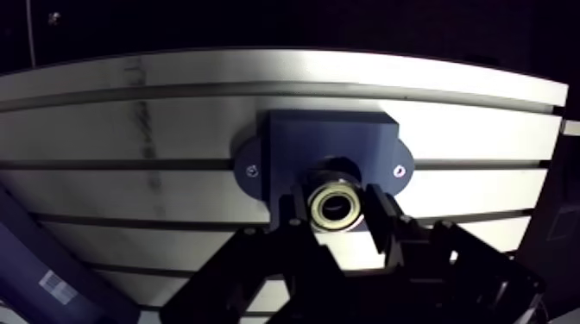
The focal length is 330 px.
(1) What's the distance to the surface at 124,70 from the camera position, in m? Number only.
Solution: 0.185
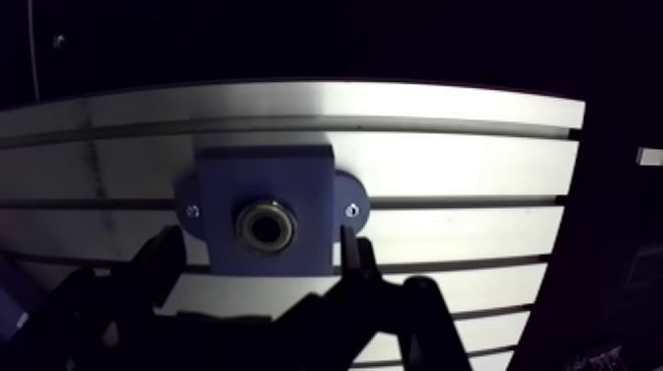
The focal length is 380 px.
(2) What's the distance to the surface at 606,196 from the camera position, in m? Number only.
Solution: 1.247
